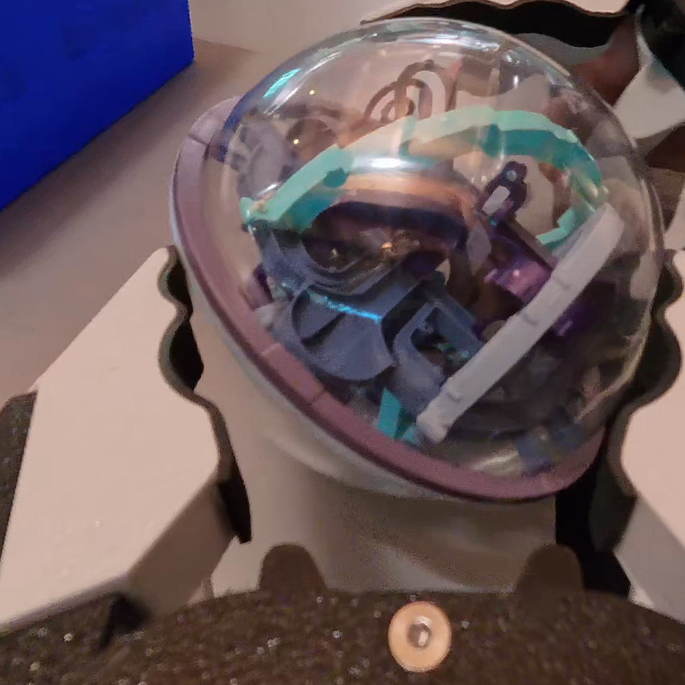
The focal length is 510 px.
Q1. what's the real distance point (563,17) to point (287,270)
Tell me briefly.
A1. A string stretched from point (563,17) to point (287,270) would measure 141 mm.

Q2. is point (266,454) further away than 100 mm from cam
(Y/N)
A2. Y.

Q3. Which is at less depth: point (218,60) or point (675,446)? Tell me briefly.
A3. In the comparison between point (218,60) and point (675,446), the closer to the camera is point (675,446).

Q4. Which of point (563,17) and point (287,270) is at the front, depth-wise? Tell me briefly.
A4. The nearer to the camera, of point (563,17) and point (287,270), is point (287,270).

